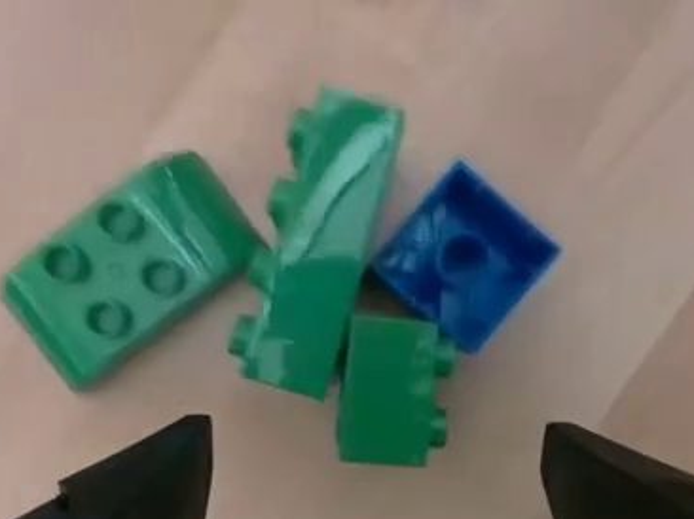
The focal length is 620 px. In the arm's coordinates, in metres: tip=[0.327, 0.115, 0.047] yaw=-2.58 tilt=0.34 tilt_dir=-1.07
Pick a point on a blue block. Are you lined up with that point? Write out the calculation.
Blue block: pixel (469, 254)
Where the gripper would land: (374, 434)
Gap right in the picture ≈ 0.022 m
Gap up in the picture ≈ 0.041 m
Picture right, in the arm's axes = (cos(yaw), sin(yaw)) = (cos(-2.58), sin(-2.58)) = (-0.846, -0.533)
Picture up, in the arm's axes = (-sin(yaw), cos(yaw)) = (0.533, -0.846)
Move = gap right × picture right + gap up × picture up = 0.022 × (-0.846, -0.533) + 0.041 × (0.533, -0.846) = (0.003, -0.046) m
New position = tip + move = (0.327, 0.115) + (0.003, -0.046) = (0.330, 0.069) m
Length of the move = √(0.003² + (-0.046)²) = 0.046 m
Lined up (within 0.02 m)? 0.046 ≥ 0.02, so no
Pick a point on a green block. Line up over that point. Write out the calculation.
Green block: pixel (145, 254)
Where the gripper would land: (374, 434)
Gap right in the picture ≈ -0.051 m
Gap up in the picture ≈ 0.041 m
Picture right, in the arm's axes = (cos(yaw), sin(yaw)) = (cos(-2.58), sin(-2.58)) = (-0.846, -0.533)
Picture up, in the arm's axes = (-sin(yaw), cos(yaw)) = (0.533, -0.846)
Move = gap right × picture right + gap up × picture up = -0.051 × (-0.846, -0.533) + 0.041 × (0.533, -0.846) = (0.065, -0.008) m
New position = tip + move = (0.327, 0.115) + (0.065, -0.008) = (0.392, 0.107) m
Length of the move = √(0.065² + (-0.008)²) = 0.065 m
Lined up before moving (within 0.02 m)? 0.065 ≥ 0.02, so no
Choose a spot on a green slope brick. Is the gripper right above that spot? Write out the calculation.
Green slope brick: pixel (344, 141)
Where the gripper would land: (374, 434)
Gap right in the picture ≈ -0.007 m
Gap up in the picture ≈ 0.061 m
Picture right, in the arm's axes = (cos(yaw), sin(yaw)) = (cos(-2.58), sin(-2.58)) = (-0.846, -0.533)
Picture up, in the arm's axes = (-sin(yaw), cos(yaw)) = (0.533, -0.846)
Move = gap right × picture right + gap up × picture up = -0.007 × (-0.846, -0.533) + 0.061 × (0.533, -0.846) = (0.038, -0.048) m
New position = tip + move = (0.327, 0.115) + (0.038, -0.048) = (0.365, 0.067) m
Length of the move = √(0.038² + (-0.048)²) = 0.061 m
Lined up (within 0.02 m)? 0.061 ≥ 0.02, so no
